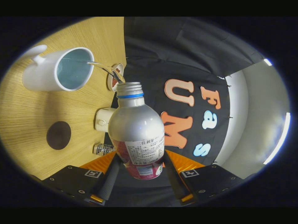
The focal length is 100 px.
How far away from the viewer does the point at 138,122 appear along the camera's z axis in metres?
0.10

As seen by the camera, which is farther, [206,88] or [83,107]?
[206,88]

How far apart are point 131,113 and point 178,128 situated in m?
0.75

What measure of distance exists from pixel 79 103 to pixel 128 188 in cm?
96.0

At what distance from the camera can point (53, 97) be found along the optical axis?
0.529 feet

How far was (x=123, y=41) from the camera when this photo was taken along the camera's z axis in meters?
0.46

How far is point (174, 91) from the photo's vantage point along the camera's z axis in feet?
2.63

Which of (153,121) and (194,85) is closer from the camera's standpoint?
(153,121)

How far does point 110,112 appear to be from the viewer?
1.564ft

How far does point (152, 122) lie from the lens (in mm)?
102

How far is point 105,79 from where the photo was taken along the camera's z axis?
17.50 inches

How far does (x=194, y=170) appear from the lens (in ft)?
0.25

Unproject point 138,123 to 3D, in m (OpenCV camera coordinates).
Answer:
(-0.010, 0.013, 0.095)

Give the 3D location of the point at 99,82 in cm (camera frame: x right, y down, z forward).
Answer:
(-21.5, -15.4, 39.5)

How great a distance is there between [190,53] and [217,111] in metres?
0.65

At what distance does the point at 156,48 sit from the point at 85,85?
68.0 centimetres

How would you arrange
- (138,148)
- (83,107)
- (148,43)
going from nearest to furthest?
(138,148), (83,107), (148,43)
